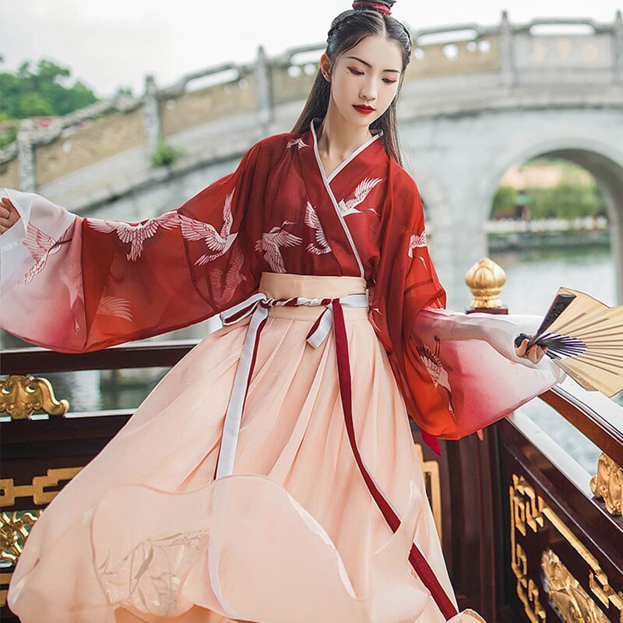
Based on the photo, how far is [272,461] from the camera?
119cm

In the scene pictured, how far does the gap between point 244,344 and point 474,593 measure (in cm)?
86

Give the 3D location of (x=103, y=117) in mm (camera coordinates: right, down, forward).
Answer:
(-1723, -1607, 6660)

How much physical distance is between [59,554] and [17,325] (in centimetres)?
50

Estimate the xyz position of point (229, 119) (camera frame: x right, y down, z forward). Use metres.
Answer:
(-0.69, -1.60, 6.70)

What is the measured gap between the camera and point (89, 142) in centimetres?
664

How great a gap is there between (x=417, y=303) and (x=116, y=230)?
0.54 metres

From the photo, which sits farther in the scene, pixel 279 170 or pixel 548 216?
pixel 548 216

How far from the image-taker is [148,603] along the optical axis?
982 mm

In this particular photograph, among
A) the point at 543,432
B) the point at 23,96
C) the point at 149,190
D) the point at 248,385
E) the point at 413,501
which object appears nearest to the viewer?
the point at 413,501

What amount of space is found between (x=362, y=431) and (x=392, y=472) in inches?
3.0

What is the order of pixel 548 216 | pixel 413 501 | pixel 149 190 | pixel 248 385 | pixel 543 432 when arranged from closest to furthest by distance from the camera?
1. pixel 413 501
2. pixel 248 385
3. pixel 543 432
4. pixel 149 190
5. pixel 548 216

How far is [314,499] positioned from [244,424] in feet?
0.50

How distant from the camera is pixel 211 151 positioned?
21.8ft

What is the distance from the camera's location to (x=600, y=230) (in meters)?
15.1

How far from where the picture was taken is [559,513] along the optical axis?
140 cm

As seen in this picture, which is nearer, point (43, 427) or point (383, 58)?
point (383, 58)

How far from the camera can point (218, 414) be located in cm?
120

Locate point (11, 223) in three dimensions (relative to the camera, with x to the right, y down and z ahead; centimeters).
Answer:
(-50, -15, 134)

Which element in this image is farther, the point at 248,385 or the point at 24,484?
the point at 24,484

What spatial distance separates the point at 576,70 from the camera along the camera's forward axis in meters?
7.01

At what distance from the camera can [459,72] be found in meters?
6.85

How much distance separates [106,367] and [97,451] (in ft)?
0.60
